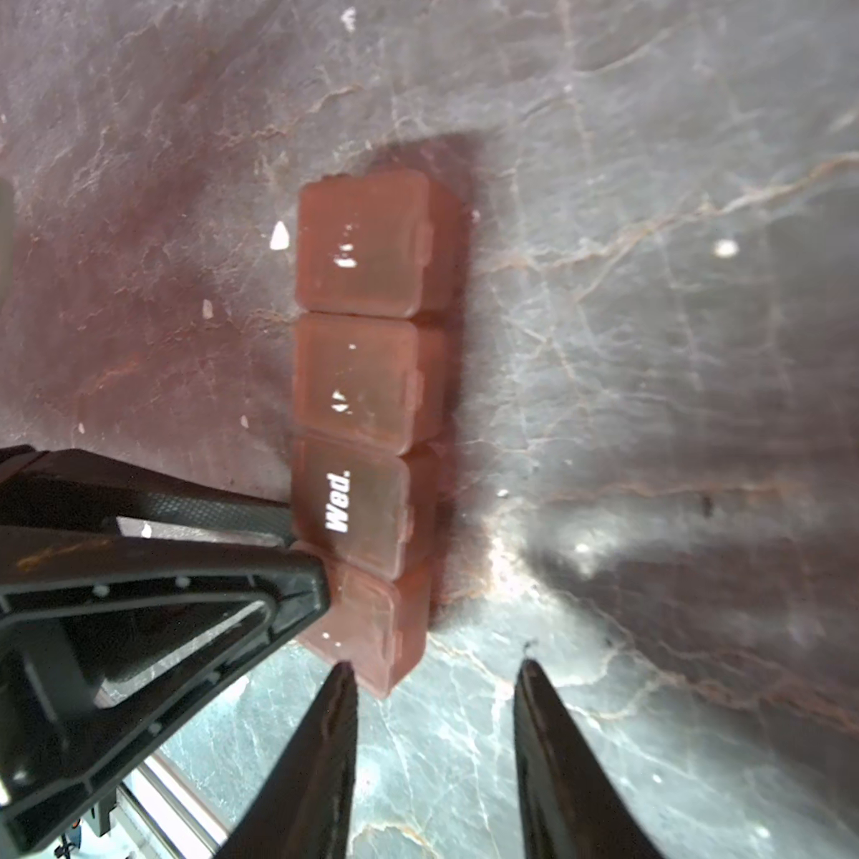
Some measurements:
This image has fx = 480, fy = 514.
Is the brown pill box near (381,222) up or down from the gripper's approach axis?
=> up
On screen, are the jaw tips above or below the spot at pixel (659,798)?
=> above
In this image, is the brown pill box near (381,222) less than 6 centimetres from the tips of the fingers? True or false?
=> false
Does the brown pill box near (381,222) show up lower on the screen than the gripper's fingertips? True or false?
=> false
